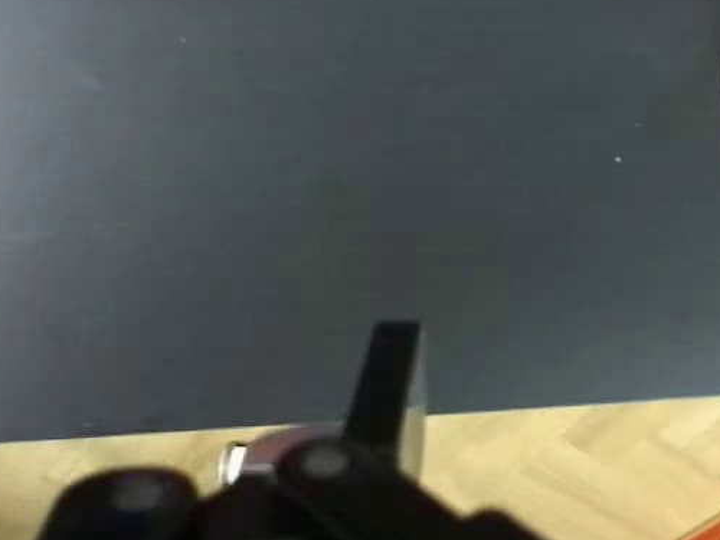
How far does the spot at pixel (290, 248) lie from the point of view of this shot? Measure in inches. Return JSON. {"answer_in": 17.7}
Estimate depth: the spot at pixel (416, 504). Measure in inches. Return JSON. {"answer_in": 4.2}
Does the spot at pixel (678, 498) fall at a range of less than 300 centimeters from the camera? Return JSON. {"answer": true}
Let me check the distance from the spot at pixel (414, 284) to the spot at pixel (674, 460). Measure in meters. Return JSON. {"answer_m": 1.250}
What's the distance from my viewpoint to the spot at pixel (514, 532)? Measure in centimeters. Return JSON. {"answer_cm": 9.6}
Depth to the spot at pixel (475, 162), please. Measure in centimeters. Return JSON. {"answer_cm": 41.3}
